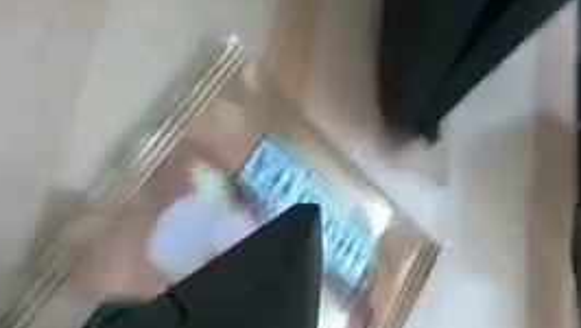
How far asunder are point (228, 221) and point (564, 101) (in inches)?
5.16

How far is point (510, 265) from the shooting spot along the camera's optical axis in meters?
0.188

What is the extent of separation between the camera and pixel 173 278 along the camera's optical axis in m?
0.131

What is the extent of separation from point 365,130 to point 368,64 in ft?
0.055

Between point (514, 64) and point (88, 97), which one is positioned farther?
point (514, 64)

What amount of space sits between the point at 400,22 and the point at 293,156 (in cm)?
3.8

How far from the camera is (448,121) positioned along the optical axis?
0.184 m

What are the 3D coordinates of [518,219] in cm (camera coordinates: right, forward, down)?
(6.4, 19.4, 1.6)

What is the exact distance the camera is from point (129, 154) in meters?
0.130

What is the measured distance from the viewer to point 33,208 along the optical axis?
0.119 metres

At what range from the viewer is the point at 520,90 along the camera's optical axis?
8.10 inches

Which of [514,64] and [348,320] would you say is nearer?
[348,320]

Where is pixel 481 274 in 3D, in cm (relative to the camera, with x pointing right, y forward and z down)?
(5.0, 18.0, 2.8)

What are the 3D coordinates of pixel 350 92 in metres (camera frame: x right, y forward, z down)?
(0.014, 0.165, -0.017)

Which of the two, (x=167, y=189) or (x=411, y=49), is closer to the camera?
(x=167, y=189)

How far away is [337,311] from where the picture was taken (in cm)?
15.1

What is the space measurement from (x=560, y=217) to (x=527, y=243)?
19 millimetres

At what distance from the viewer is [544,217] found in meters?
0.201

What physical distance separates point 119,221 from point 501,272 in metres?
0.105

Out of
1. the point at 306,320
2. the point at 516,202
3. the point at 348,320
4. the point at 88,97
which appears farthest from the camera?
the point at 516,202

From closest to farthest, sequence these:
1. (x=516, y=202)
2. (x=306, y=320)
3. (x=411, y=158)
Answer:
(x=306, y=320) → (x=411, y=158) → (x=516, y=202)

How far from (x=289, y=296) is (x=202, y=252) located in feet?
0.170

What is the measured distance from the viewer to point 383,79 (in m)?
0.163
